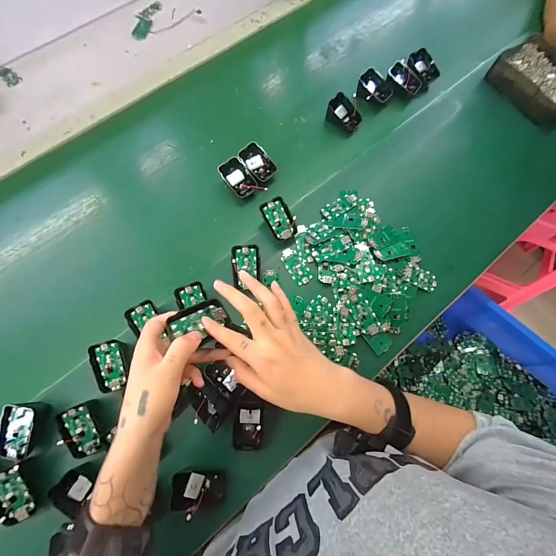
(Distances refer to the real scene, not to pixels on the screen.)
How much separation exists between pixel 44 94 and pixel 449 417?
942 millimetres

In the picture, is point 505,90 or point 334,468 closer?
point 334,468

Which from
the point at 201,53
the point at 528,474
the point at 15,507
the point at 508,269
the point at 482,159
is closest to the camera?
the point at 528,474

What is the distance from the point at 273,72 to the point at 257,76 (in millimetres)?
37

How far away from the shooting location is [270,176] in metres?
0.525

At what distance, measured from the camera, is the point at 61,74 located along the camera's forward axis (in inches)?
24.86

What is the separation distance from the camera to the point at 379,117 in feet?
1.918

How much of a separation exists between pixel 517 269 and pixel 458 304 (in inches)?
27.23

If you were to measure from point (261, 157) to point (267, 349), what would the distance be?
0.380m

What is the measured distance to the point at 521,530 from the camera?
0.175 meters

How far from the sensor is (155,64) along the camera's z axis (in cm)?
63.3

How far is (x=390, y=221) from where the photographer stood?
50.7cm

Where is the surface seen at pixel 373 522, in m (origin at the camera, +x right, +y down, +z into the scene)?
(0.071, 0.182, 0.211)

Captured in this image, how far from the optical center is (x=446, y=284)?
1.563 ft

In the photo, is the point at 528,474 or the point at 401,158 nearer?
the point at 528,474

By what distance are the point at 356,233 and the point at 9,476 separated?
1.910 ft

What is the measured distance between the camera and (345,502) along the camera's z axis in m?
0.236

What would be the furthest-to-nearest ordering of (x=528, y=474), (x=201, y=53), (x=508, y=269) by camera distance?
1. (x=508, y=269)
2. (x=201, y=53)
3. (x=528, y=474)

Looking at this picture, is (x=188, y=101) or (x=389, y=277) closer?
(x=389, y=277)

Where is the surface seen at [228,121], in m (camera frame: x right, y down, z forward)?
(-0.103, -0.322, 0.586)

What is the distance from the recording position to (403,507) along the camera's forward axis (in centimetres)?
21.2

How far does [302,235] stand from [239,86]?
0.383m

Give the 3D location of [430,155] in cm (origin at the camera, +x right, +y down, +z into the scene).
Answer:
(29.9, -24.0, 56.5)
